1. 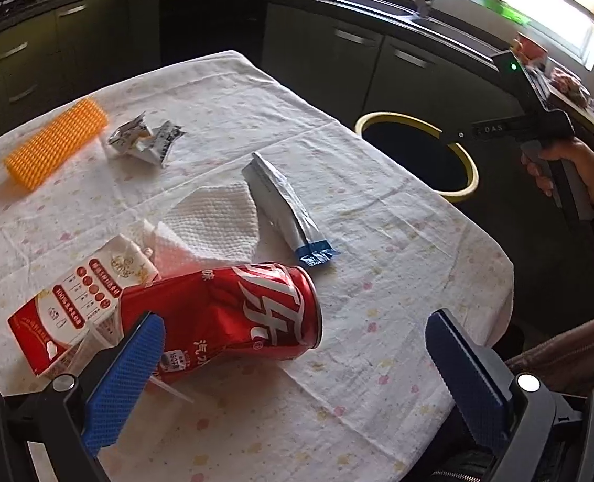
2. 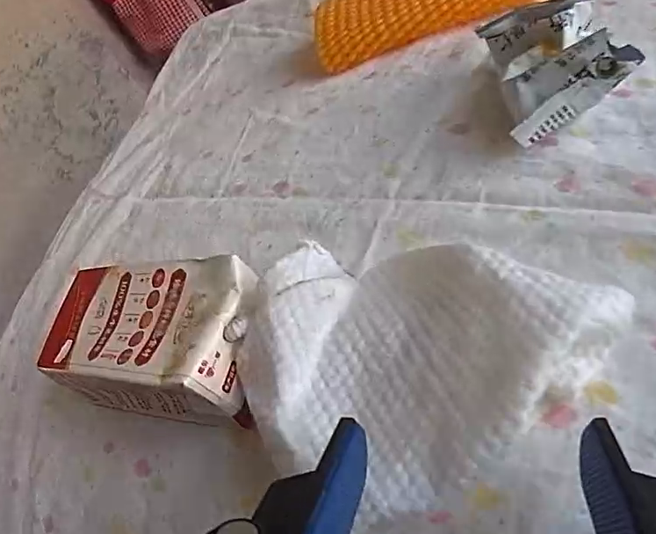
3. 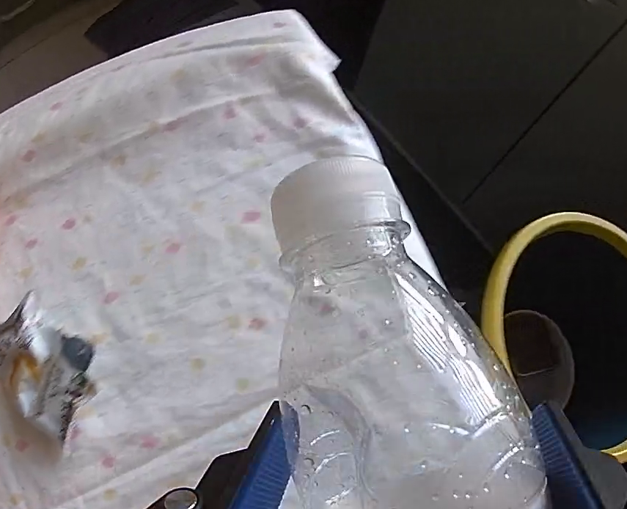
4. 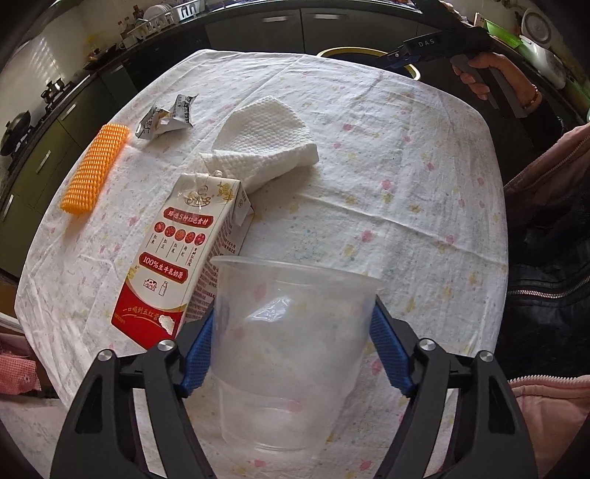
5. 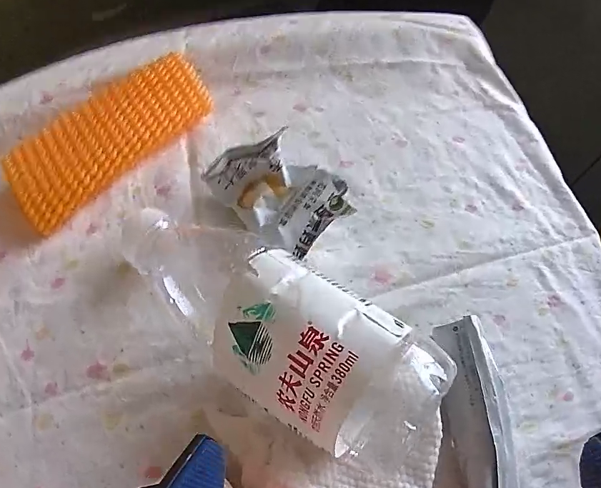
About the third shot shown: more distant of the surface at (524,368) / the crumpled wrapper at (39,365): The surface at (524,368)
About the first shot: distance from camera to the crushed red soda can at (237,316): 16.1 centimetres
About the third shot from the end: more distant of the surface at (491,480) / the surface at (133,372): The surface at (133,372)
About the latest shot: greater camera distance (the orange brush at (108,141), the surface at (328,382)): The orange brush at (108,141)
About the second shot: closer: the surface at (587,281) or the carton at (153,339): The surface at (587,281)
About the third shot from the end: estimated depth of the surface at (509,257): 34.0 centimetres
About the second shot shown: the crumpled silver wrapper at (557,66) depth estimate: 18.4 centimetres
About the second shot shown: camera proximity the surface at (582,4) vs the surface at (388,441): The surface at (388,441)
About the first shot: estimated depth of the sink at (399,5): 100.5 centimetres
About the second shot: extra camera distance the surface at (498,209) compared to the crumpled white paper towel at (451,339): 4.7 centimetres
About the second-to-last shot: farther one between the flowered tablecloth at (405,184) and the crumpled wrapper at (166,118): The crumpled wrapper
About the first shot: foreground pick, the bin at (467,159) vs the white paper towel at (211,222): The white paper towel
